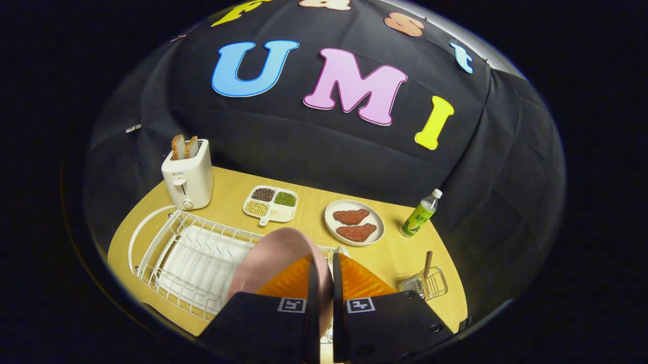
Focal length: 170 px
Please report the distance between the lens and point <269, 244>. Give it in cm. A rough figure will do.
About 22 centimetres

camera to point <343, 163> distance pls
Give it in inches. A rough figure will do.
About 26 inches

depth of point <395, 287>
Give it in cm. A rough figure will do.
About 33 centimetres

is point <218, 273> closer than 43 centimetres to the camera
Yes

